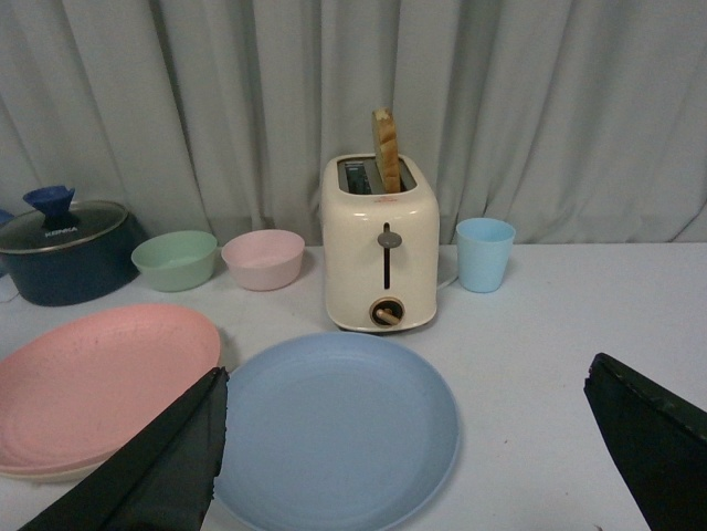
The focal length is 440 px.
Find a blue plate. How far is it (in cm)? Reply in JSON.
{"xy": [343, 420], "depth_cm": 40.8}
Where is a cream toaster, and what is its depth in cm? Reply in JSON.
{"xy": [381, 237], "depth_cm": 43.8}
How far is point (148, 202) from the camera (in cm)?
66.4
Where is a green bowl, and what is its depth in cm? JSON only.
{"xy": [172, 253], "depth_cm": 66.8}
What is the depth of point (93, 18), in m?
0.52
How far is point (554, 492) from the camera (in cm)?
35.0
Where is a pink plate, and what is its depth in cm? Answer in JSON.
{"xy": [82, 387], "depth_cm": 45.3}
